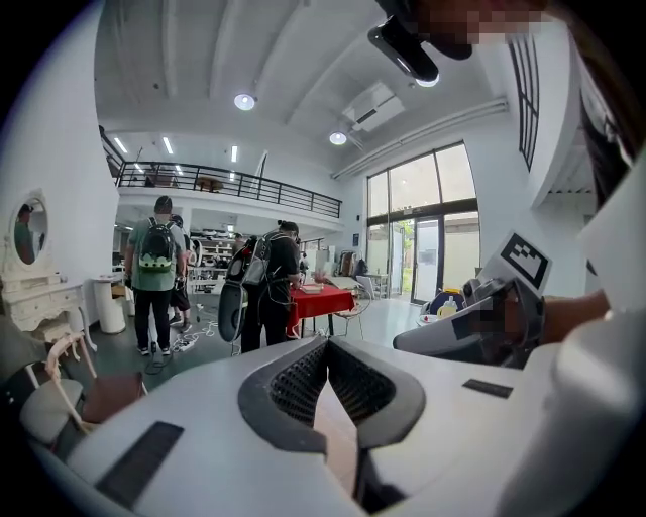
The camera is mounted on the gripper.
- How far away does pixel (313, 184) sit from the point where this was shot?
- 545.2 cm
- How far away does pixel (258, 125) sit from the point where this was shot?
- 400.8 cm
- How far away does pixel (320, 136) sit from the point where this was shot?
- 479.1 cm
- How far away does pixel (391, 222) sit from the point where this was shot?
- 447.9 cm
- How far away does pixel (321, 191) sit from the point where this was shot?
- 561.1 cm
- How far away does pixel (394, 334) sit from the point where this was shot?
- 223.3 cm
